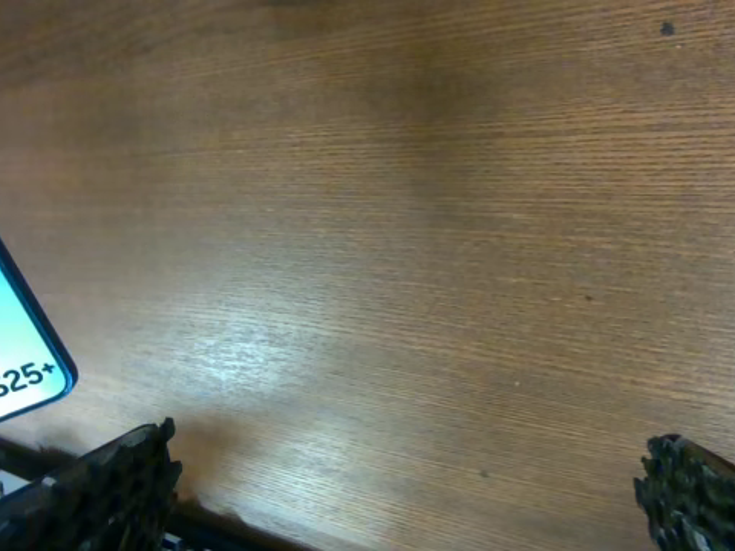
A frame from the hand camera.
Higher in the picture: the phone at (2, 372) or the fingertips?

In the picture, the phone at (2, 372) appears higher than the fingertips.

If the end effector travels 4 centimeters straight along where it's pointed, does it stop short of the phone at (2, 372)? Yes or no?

yes

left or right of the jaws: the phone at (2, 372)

That's left.

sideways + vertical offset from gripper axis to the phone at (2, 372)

Shift 15.4 centimeters to the left and 3.9 centimeters down.

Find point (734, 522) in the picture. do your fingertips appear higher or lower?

In the picture, the fingertips appear higher than point (734, 522).

